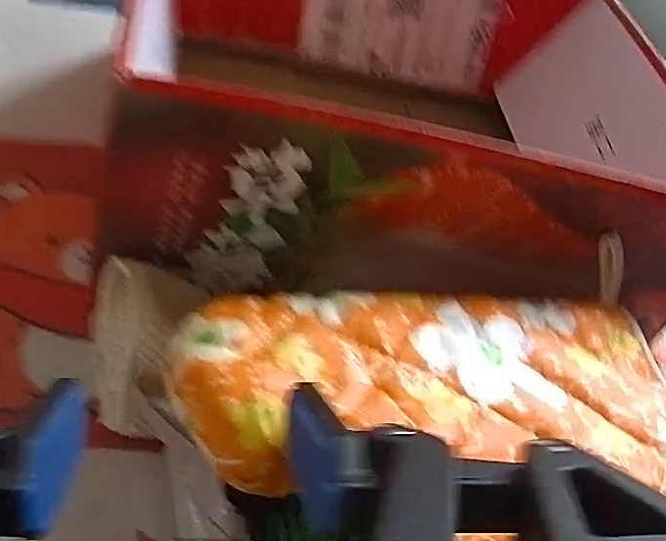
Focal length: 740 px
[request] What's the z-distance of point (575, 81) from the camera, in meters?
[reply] Estimated at 0.456 meters.
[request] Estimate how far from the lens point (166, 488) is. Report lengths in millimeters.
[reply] It's 272 millimeters away.
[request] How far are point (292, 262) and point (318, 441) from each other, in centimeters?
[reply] The distance is about 18.2 centimeters.
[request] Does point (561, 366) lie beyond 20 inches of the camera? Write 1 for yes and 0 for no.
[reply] 0
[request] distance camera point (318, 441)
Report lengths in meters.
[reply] It's about 0.116 meters away.
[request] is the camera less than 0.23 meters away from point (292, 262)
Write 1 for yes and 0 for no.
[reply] 0
